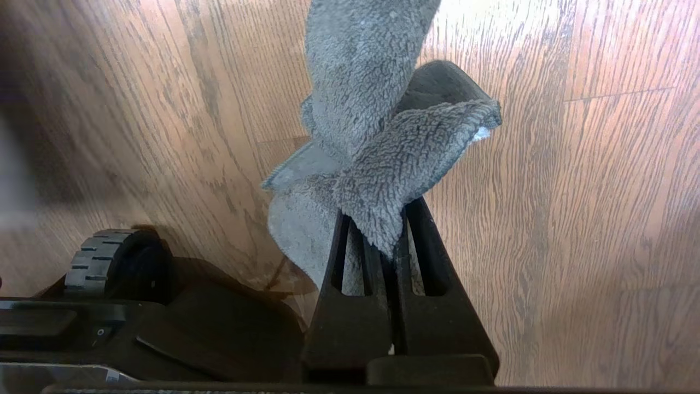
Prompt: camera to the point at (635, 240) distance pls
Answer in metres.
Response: roughly 0.516 metres

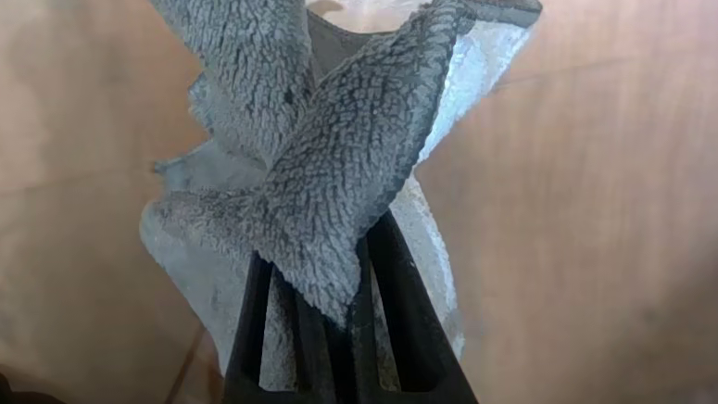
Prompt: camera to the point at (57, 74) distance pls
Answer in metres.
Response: roughly 0.416 metres

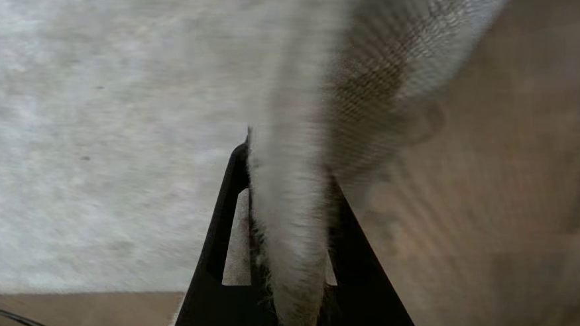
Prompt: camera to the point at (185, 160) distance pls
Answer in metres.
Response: roughly 0.340 metres

